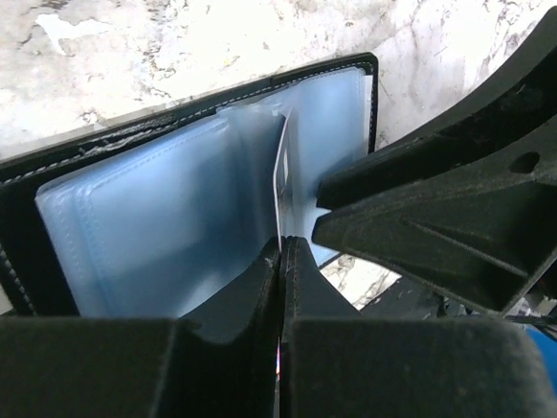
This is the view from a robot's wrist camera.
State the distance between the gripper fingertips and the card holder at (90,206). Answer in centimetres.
about 6.7 centimetres
